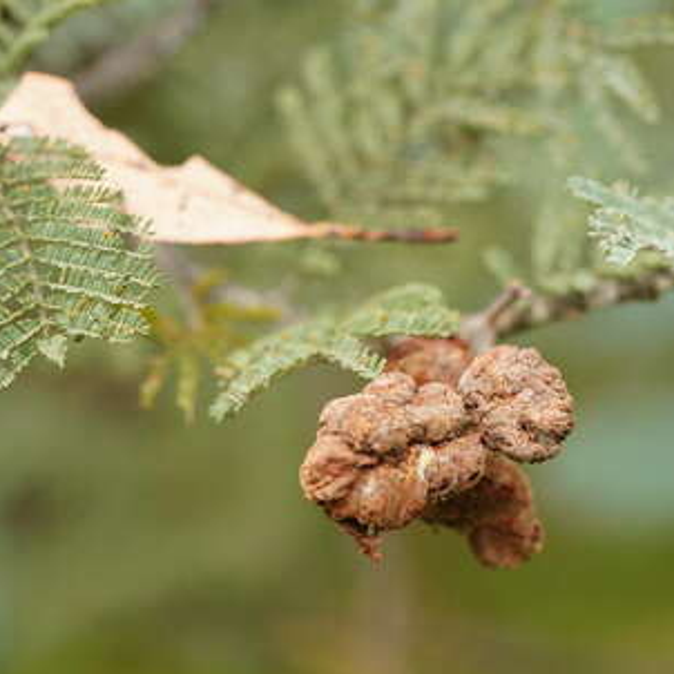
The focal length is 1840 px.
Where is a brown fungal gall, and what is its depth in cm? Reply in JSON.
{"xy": [443, 447], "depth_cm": 20.8}
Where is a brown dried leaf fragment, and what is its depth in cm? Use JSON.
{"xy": [126, 166], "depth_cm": 24.9}
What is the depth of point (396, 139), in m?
0.314
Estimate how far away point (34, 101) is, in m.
0.249
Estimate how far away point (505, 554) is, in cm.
23.6
